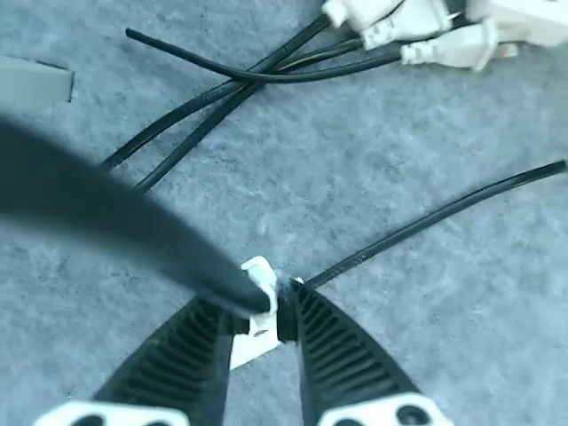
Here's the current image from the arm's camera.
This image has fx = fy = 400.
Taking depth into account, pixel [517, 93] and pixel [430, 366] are 5.3 inches apart.
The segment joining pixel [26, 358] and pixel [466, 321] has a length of 8.2 inches.
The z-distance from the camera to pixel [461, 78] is 7.5 inches.
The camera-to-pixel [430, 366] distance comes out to 7.4 inches.
